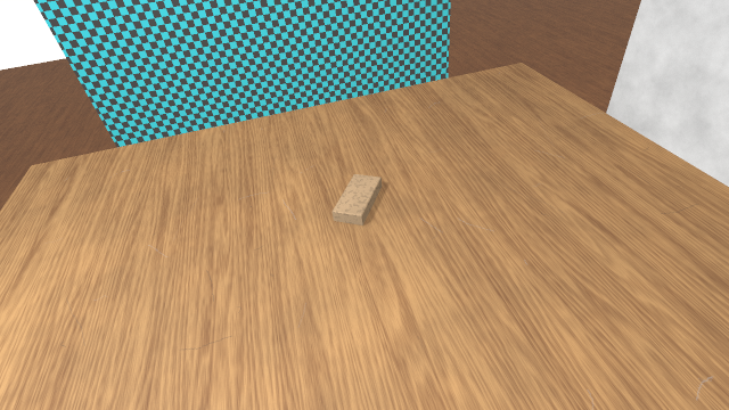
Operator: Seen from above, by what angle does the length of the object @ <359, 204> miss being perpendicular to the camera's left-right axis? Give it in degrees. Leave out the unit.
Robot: 24
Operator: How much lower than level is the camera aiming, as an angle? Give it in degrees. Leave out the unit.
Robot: 40
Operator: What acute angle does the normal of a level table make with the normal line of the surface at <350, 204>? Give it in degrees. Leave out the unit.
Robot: 0
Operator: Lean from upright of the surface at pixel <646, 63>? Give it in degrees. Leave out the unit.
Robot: 0
